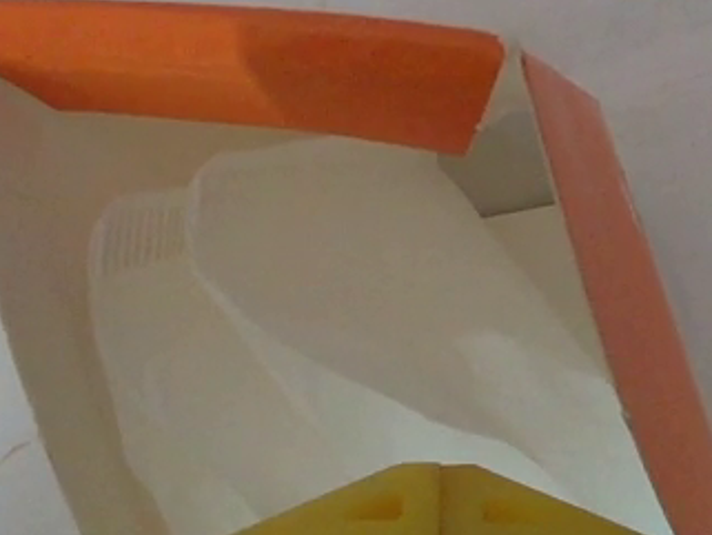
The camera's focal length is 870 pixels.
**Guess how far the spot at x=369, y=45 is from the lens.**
about 67 millimeters

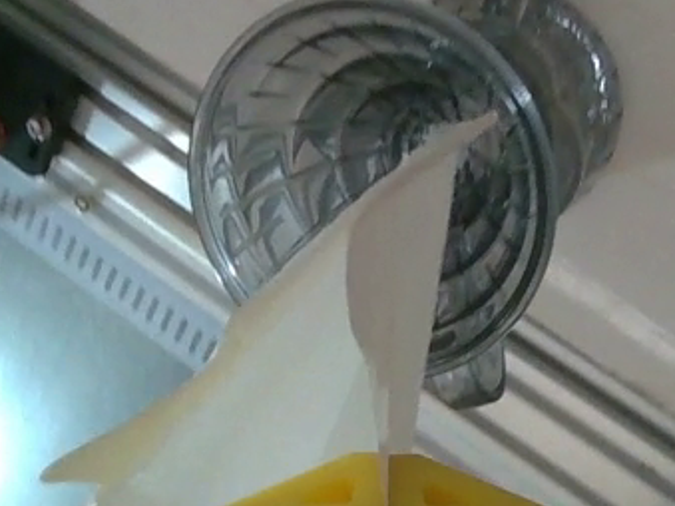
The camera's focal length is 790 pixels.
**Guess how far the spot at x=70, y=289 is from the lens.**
about 499 millimeters

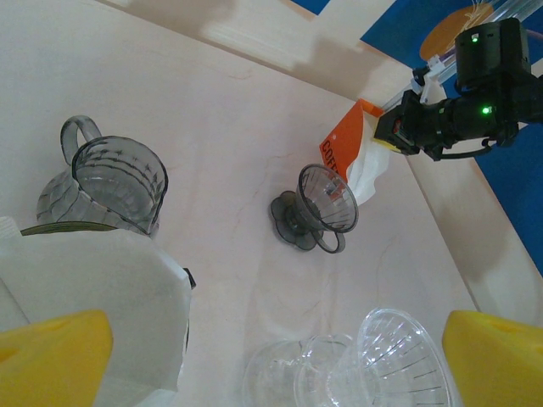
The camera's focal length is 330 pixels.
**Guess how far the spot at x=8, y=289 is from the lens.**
about 155 millimeters

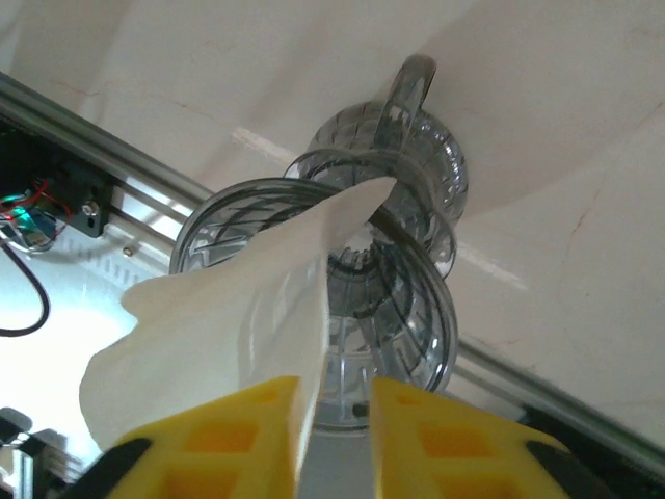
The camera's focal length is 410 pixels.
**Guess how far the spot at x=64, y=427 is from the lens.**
about 581 millimeters

